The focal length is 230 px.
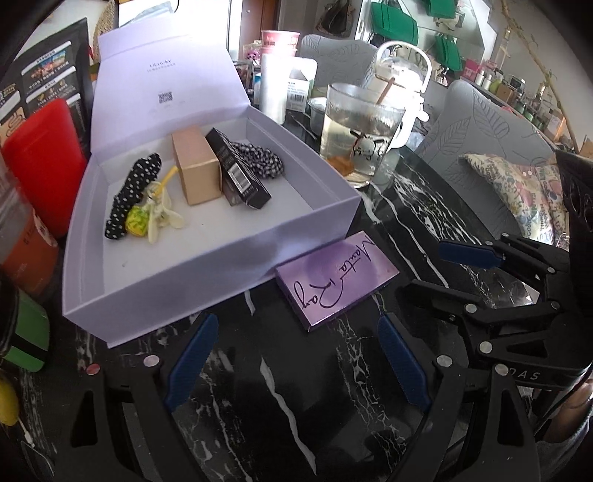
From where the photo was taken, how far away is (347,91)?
0.21 m

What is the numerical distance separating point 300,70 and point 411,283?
1.422ft

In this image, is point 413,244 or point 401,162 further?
point 401,162

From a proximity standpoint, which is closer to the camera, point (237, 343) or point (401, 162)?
point (237, 343)

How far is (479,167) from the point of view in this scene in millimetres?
316

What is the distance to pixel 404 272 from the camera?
19.4cm

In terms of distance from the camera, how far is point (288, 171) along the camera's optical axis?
237 mm

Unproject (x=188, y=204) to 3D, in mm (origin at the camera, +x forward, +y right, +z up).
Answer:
(208, -107, 46)

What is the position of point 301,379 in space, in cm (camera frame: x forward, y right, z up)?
(13.3, 0.4, -8.5)

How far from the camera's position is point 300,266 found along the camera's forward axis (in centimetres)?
16.7

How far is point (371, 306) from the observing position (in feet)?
0.56

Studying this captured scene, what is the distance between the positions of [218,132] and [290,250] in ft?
0.55

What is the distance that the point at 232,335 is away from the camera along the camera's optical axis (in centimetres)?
14.6

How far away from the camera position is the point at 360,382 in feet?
0.44

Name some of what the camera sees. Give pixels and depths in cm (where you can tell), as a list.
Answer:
- pale yellow-green clip (152, 219): 16.9 cm
- black dotted hair tie (135, 195)
- tan carton (195, 171): 18.0 cm
- open lavender case (208, 267): 12.3 cm
- black-and-white checked scrunchie (259, 163): 22.7 cm
- black carton (239, 171): 19.6 cm

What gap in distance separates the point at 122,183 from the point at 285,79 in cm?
28.7

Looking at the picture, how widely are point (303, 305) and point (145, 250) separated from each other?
0.478 feet

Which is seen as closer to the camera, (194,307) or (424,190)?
(194,307)
